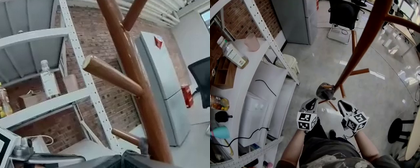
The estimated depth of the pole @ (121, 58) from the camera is 16.8 centimetres.
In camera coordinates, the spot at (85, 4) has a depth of 173.3 centimetres.
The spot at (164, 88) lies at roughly 110.8 centimetres from the camera.
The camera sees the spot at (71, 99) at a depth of 58.5 centimetres.
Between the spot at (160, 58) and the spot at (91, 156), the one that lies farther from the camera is the spot at (160, 58).
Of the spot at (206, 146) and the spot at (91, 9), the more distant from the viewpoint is the spot at (91, 9).
